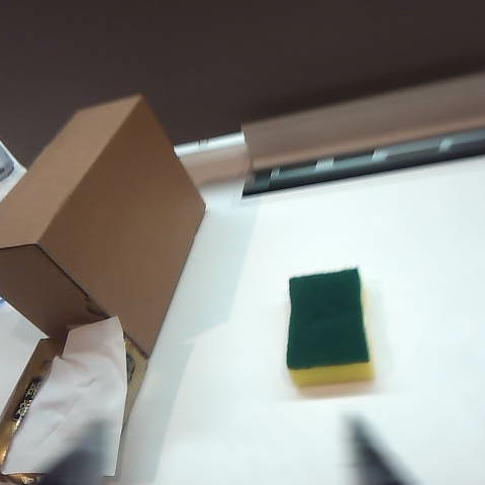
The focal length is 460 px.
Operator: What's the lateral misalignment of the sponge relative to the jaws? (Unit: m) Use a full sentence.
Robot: The horizontal offset in the image from the tool tip to the sponge is 0.050 m to the right.
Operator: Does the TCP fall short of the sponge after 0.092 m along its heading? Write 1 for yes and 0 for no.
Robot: 1
